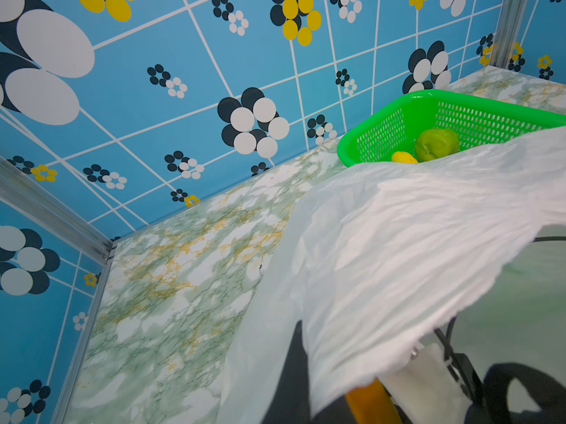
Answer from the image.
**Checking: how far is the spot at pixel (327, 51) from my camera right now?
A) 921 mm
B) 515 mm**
B

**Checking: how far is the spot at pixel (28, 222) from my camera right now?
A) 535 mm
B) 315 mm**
A

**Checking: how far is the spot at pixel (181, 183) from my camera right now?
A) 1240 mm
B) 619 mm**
B

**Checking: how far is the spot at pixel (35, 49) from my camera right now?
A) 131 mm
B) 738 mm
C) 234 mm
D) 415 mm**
D

